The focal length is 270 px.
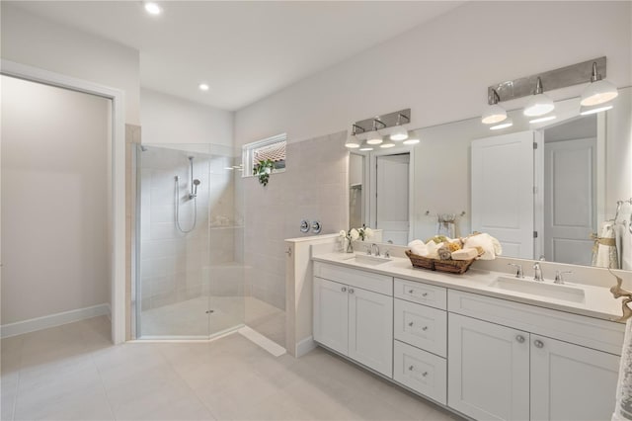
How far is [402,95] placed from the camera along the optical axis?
243 centimetres

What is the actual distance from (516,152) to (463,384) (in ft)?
5.05

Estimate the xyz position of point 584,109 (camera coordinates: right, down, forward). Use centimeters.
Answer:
(161, -61, 161)

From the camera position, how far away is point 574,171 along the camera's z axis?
5.34ft

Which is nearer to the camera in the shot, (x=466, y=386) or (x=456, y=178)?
(x=466, y=386)

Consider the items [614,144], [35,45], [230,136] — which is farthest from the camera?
[230,136]

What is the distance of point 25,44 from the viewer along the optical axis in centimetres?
214

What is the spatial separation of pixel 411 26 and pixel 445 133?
1.01 metres

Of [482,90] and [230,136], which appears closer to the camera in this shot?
[482,90]

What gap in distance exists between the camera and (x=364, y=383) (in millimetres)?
2014

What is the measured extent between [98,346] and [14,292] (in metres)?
1.15

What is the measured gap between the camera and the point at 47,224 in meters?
2.94

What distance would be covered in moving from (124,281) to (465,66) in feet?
11.5

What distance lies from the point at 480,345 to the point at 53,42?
3.90m

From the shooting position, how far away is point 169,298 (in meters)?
2.98

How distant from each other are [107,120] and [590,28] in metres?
4.49

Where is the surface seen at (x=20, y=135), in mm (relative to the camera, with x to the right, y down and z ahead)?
(-3059, -771, 2777)

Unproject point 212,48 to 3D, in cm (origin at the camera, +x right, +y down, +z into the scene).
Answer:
(-102, -160, 266)

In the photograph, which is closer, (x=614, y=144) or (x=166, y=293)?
(x=614, y=144)

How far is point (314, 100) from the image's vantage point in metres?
3.15

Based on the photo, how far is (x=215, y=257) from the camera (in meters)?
3.01

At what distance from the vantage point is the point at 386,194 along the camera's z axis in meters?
2.55

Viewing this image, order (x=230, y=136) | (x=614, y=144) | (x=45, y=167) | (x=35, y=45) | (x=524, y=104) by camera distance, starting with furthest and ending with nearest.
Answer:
(x=230, y=136) → (x=45, y=167) → (x=35, y=45) → (x=524, y=104) → (x=614, y=144)
